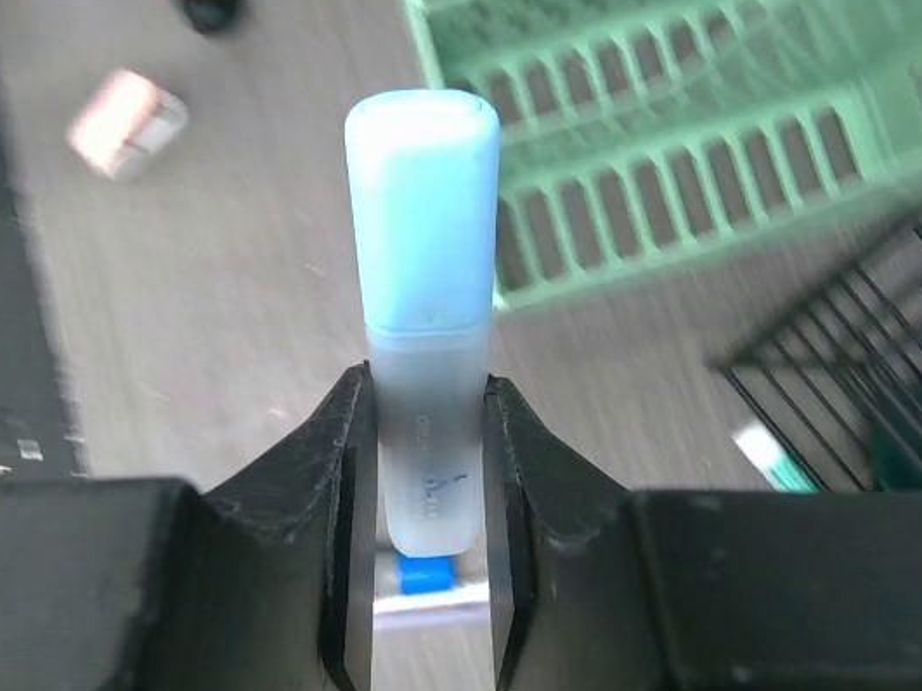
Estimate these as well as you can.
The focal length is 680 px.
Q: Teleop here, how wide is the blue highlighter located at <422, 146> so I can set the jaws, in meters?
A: ~0.023 meters
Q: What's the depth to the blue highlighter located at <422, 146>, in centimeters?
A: ~10.0 centimeters
